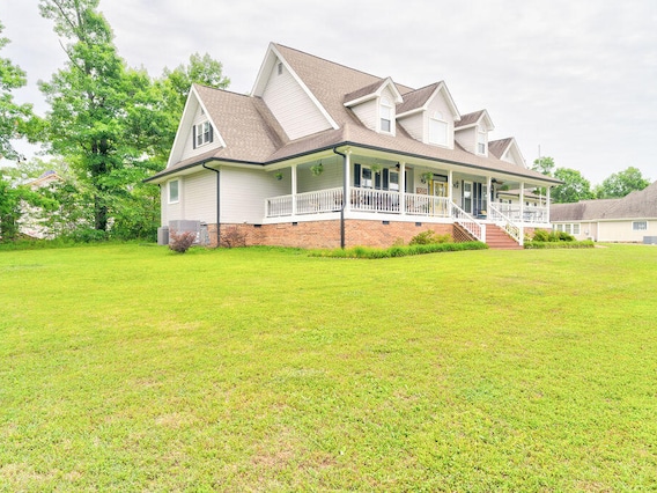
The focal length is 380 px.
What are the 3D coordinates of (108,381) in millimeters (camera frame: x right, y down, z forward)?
(-1800, 1103, 3176)

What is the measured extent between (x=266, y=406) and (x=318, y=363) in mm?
805

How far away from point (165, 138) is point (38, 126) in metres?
6.59

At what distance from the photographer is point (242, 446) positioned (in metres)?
2.28

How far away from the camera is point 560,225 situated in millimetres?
48603

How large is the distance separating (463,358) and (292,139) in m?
17.5

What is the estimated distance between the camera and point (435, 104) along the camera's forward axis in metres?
19.9

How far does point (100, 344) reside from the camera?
407 centimetres

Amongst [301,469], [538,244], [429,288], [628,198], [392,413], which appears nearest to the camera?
[301,469]

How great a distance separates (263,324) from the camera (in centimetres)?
469

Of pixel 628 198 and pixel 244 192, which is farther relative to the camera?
pixel 628 198

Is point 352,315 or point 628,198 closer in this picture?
point 352,315

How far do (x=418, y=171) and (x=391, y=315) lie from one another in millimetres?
16487

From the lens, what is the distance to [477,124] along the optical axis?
22.2 metres

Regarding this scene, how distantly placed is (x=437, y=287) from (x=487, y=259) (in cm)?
504

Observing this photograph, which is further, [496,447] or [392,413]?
[392,413]

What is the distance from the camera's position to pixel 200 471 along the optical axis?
2071mm

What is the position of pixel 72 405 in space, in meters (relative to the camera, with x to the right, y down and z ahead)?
(-1.83, 1.14, 2.79)

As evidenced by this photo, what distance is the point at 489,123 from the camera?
22936mm

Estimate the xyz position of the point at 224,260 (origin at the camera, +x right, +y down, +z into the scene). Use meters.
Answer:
(-3.17, 0.44, 11.80)

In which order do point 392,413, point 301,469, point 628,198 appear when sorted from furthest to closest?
point 628,198, point 392,413, point 301,469

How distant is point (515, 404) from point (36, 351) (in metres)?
4.39

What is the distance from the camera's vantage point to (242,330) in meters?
4.48
